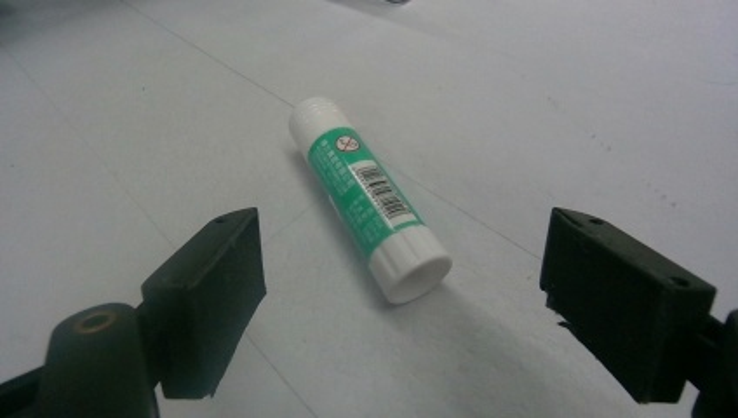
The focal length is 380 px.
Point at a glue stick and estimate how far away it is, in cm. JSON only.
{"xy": [408, 260], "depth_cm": 12.0}
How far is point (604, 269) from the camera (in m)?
0.075
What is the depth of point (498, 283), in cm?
13.8
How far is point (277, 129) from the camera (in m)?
0.200
